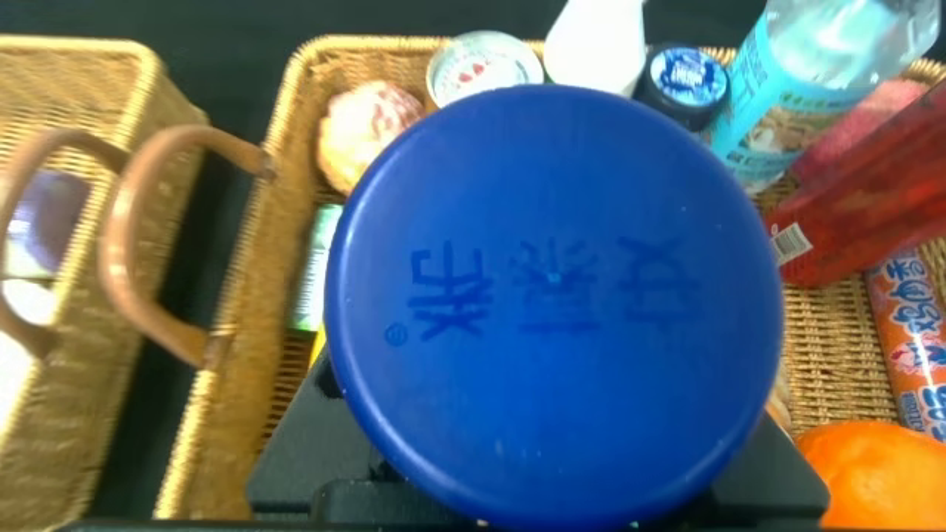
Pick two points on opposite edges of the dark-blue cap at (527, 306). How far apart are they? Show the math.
Physical size ≈ 6.3 cm
Opposite edges: (327, 306), (781, 306)
Size in the image = 781 - 327 = 454 px
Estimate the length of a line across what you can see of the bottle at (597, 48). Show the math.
Physical size ≈ 5.2 cm
Opposite edges: (544, 48), (645, 48)
Size in the image = 645 - 544 = 101 px
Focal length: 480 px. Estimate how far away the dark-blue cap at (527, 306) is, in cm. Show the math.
Distance from the camera = focal length · physical size / size in the image = 480 · 6.3 / 454 = 6.7 cm
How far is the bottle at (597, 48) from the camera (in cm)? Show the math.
Distance from the camera = focal length · physical size / size in the image = 480 · 5.2 / 101 = 24.7 cm
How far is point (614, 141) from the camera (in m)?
0.071
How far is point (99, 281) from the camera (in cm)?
26.9
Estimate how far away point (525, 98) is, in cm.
7.3
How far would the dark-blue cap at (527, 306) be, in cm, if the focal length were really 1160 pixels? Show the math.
Distance from the camera = focal length · physical size / size in the image = 1160 · 6.3 / 454 = 16.1 cm
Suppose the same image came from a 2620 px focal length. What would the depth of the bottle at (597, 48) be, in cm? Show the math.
Distance from the camera = focal length · physical size / size in the image = 2620 · 5.2 / 101 = 134.9 cm
